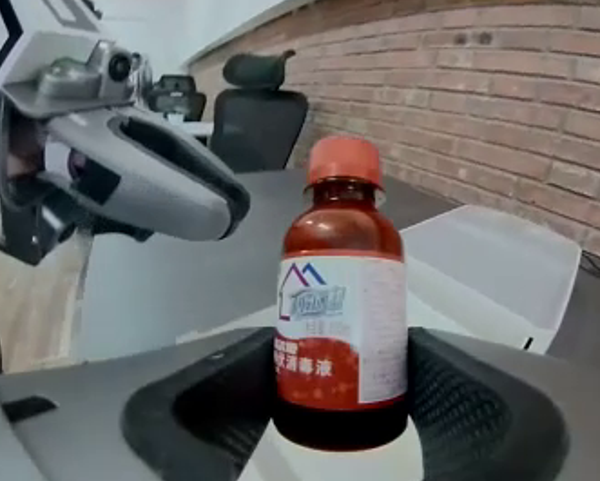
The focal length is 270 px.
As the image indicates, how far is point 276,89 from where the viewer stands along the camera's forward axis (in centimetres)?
94.5

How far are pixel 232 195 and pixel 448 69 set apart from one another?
73.9cm

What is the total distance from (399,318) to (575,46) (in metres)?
0.700

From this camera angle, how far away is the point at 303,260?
100 mm

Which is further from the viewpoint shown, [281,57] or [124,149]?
[281,57]

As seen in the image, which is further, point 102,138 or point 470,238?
point 470,238

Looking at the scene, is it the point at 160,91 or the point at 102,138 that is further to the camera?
the point at 160,91

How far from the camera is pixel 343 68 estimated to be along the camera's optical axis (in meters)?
0.929

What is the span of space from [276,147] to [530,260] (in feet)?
2.809

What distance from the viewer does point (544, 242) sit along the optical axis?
294 mm

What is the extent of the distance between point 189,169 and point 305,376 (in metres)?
0.147

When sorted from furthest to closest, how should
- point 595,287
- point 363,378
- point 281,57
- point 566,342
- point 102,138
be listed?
1. point 281,57
2. point 595,287
3. point 566,342
4. point 102,138
5. point 363,378

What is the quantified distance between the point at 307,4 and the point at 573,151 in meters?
1.282

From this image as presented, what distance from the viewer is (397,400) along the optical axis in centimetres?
9.4

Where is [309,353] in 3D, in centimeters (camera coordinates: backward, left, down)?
(-9.5, -0.2, 4.0)

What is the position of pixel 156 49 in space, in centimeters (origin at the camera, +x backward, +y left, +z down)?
(-270.0, 183.0, -219.3)

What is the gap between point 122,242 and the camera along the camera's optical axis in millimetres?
438

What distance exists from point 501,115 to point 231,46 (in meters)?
2.194

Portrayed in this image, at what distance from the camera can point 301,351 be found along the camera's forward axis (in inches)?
3.81

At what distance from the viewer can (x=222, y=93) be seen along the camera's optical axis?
3.520ft

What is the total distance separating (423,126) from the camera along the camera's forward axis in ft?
2.306

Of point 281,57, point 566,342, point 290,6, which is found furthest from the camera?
point 290,6

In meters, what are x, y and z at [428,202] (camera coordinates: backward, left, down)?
(-0.674, -0.345, -0.097)
